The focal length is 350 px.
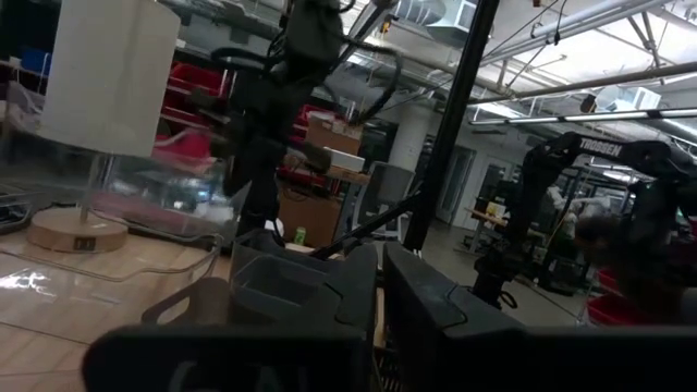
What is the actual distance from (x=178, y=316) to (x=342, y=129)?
2273 mm

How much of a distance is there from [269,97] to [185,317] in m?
0.297

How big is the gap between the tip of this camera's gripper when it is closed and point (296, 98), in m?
0.336

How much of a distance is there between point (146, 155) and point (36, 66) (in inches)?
163.85

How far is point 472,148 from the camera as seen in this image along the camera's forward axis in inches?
208.98

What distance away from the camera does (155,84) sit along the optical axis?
58.6cm

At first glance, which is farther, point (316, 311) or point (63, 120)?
point (63, 120)

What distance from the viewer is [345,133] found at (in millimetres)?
2605

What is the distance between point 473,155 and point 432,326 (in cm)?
560.9

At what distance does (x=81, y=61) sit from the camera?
508 mm

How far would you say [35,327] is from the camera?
14.14 inches

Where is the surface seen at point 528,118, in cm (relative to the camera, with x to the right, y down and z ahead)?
(257.8, -118.6, 509.6)

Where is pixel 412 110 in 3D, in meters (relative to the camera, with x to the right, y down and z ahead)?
(0.897, -1.315, 5.200)

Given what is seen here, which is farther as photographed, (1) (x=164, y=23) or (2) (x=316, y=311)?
(1) (x=164, y=23)

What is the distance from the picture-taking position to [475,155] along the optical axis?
209.27 inches

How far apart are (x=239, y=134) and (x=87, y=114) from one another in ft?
0.939

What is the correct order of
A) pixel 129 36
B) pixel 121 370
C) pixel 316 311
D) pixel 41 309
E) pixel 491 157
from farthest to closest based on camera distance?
pixel 491 157
pixel 129 36
pixel 41 309
pixel 316 311
pixel 121 370

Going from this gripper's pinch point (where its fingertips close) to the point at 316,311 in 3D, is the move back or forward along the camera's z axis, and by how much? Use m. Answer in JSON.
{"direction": "back", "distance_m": 0.045}

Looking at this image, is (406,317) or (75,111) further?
(75,111)

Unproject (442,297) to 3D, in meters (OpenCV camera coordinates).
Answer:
(0.018, 0.020, 0.070)

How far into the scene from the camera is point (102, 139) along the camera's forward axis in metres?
0.531

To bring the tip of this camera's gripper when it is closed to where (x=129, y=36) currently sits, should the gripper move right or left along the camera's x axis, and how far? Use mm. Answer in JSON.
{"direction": "left", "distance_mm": 338}

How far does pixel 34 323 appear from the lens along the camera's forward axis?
0.362 metres

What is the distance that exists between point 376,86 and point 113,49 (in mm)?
4828

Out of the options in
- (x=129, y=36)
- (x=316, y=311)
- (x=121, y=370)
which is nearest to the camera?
(x=121, y=370)

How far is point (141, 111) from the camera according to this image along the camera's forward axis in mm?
574

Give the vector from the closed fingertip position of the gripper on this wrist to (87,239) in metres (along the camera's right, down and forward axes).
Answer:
(-0.420, 0.042, 0.433)
